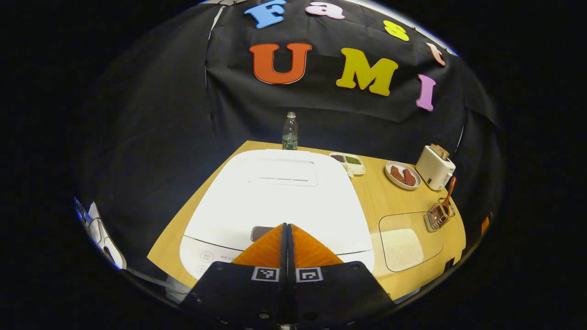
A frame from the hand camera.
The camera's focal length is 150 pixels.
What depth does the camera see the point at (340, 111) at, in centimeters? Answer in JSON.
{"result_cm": 69.0}
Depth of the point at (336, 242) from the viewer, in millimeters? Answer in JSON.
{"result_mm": 144}
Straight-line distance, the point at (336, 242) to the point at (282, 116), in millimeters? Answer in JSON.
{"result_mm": 735}
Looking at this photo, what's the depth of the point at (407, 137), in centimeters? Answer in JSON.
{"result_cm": 71.0}
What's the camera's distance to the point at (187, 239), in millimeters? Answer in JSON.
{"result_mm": 126}
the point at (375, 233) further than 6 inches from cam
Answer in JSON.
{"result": true}
